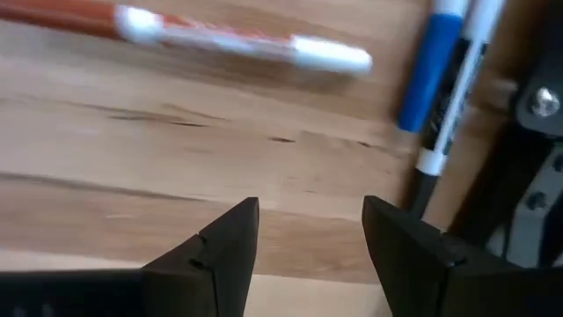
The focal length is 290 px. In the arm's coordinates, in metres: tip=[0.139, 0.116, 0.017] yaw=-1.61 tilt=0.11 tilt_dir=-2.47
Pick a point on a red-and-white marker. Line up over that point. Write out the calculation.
Red-and-white marker: pixel (237, 35)
Spot straight below the gripper: (303, 167)
Error right in the image ≈ -0.027 m
Error up in the image ≈ 0.060 m
Image right, in the arm's axes = (cos(yaw), sin(yaw)) = (cos(-1.61), sin(-1.61)) = (-0.039, -0.999)
Image up, in the arm's axes = (-sin(yaw), cos(yaw)) = (0.999, -0.039)
Move = error right × image right + error up × image up = -0.027 × (-0.039, -0.999) + 0.060 × (0.999, -0.039) = (0.061, 0.025) m
Target = tip + move = (0.139, 0.116) + (0.061, 0.025) = (0.200, 0.141) m
Length of the move = √(0.061² + 0.025²) = 0.066 m
Lined up to begin with (within 0.02 m)? 0.066 ≥ 0.02, so no
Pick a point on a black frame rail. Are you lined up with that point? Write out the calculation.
Black frame rail: pixel (520, 176)
Spot straight below the gripper: (303, 167)
Error right in the image ≈ 0.100 m
Error up in the image ≈ 0.000 m
Image right, in the arm's axes = (cos(yaw), sin(yaw)) = (cos(-1.61), sin(-1.61)) = (-0.039, -0.999)
Image up, in the arm's axes = (-sin(yaw), cos(yaw)) = (0.999, -0.039)
Move = error right × image right + error up × image up = 0.100 × (-0.039, -0.999) + 0.000 × (0.999, -0.039) = (-0.004, -0.100) m
Target = tip + move = (0.139, 0.116) + (-0.004, -0.100) = (0.135, 0.016) m
Length of the move = √((-0.004)² + (-0.100)²) = 0.100 m
Lined up (within 0.02 m)? 0.100 ≥ 0.02, so no
